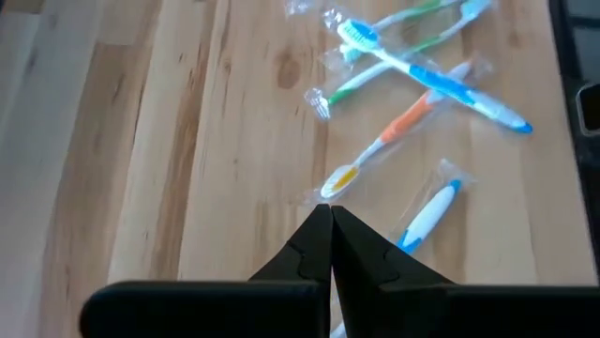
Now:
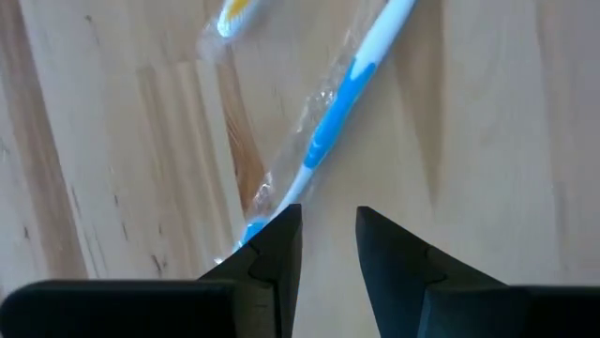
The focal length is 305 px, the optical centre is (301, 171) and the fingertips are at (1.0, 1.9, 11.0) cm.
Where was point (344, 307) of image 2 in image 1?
out of view
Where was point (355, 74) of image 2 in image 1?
[407, 242]
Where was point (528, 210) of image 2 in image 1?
out of view
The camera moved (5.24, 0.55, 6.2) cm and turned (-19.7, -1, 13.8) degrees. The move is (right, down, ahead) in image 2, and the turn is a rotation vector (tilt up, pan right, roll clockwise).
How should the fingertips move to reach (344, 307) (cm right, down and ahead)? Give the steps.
In image 1: out of view, so can't triangulate
Estimated depth: about 17.0 cm
Right of the camera = (x - centre x) * depth / focal length = (344 - 301) * 17.0 / 305 = 2.4 cm
Down from the camera = (y - centre y) * depth / focal length = (307 - 171) * 17.0 / 305 = 7.6 cm
From the fingertips = (right, down, depth) - fingertips = (2.4, 7.6, 17.0) - (1.0, 1.9, 11.0) = (1.4, 5.7, 6.0) cm
Between the fingers? no
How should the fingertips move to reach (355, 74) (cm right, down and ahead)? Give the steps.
In image 1: (407, 242)
Lens distortion: small
Without the rotation = (407, 242) rotated by (19.7, 1, -13.8) degrees = (414, 109)
Parallax in x = 414 - 355 = 59 px
Pixels from centre = 414 - 301 = 113 px
Depth = (focal length * move right - pixels from centre * move ahead) / parallax = (305 * 5.24 - 113 * 6.2) / 59 = (1598.2 - 700.6) / 59 = 897.6 / 59 = 15.2 cm
Right of the camera = (x - centre x) * depth / focal length = (355 - 301) * 15.2 / 305 = 2.7 cm
Down from the camera = (y - centre y) * depth / focal length = (74 - 171) * 15.2 / 305 = -4.8 cm
From the fingertips = (right, down, depth) - fingertips = (2.7, -4.8, 15.2) - (1.0, 1.9, 11.0) = (1.7, -6.7, 4.2) cm
Between the fingers? no
